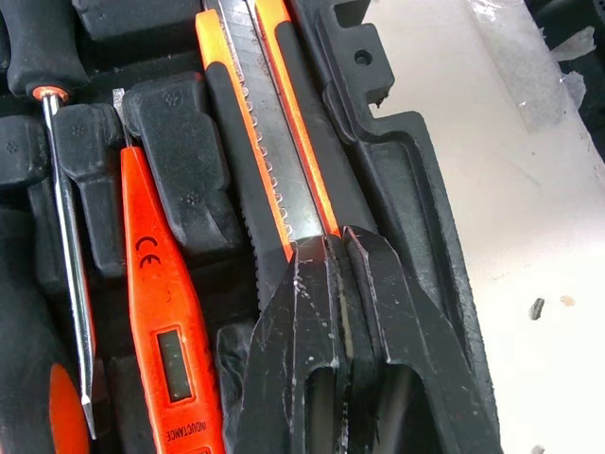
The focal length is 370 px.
<question>Distance of the slim orange tester screwdriver at x=160, y=322 from the lens? Measure in centimeters.</question>
<answer>9.2cm</answer>
<question>28cm — is point x=544, y=326 closer than that to the camera? Reply YES or NO.</question>
<answer>YES</answer>
<question>Work out how far point x=198, y=165 is from the camera's viewpoint. Measure in centimeters.</question>
<answer>9.7cm</answer>
<question>Report the depth value at point x=276, y=219. Measure in centimeters.</question>
<answer>9.8cm</answer>
